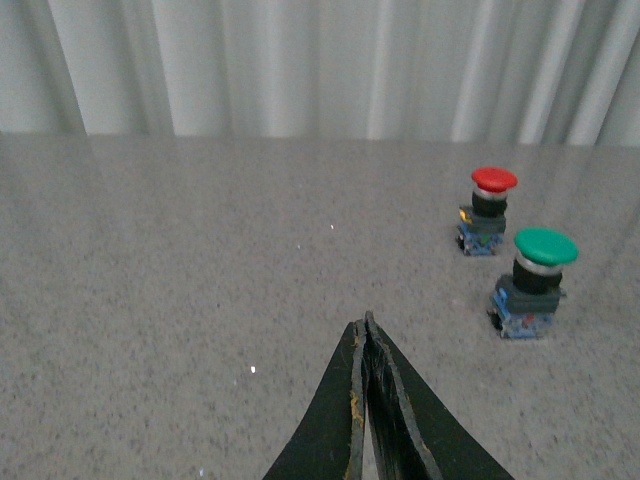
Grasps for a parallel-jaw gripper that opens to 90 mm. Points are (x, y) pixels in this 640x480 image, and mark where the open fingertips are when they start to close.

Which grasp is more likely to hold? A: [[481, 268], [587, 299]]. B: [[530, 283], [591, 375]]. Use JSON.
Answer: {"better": "A", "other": "finger_hits_object"}

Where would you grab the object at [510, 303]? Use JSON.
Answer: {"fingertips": [[489, 263], [582, 293]]}

